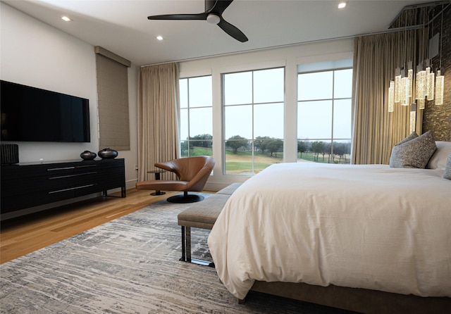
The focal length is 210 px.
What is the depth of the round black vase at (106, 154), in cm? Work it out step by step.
Edge pixels: (97, 154), (118, 153)
Physical size ≈ 38.2 cm
Size in pixels = √((118 − 97)² + (154 − 153)²) = 21 px
Distance from the camera = focal length × physical size ÷ size in pixels = 210 × 38.2 ÷ 21 = 382.0 cm
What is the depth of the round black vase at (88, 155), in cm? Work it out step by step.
Edge pixels: (79, 155), (96, 155)
Physical size ≈ 28.9 cm
Size in pixels = 96 − 79 = 17 px
Distance from the camera = focal length × physical size ÷ size in pixels = 210 × 28.9 ÷ 17 = 357.0 cm
